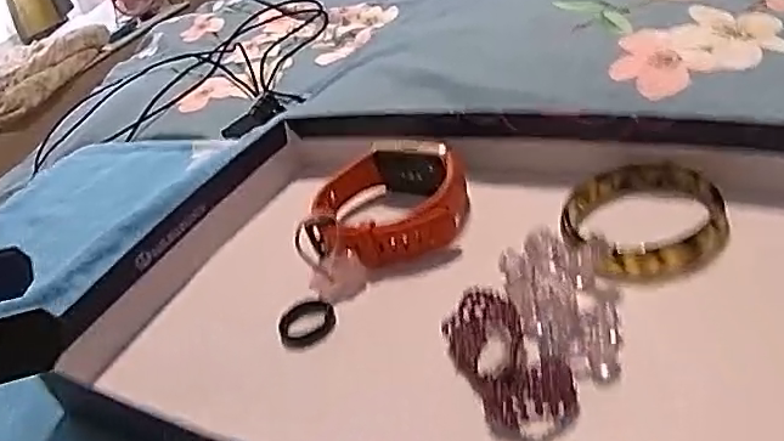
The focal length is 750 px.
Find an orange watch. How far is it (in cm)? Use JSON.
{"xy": [426, 170], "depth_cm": 31.4}
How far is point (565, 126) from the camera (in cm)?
29.7
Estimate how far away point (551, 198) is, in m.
0.299
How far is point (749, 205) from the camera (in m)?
0.265
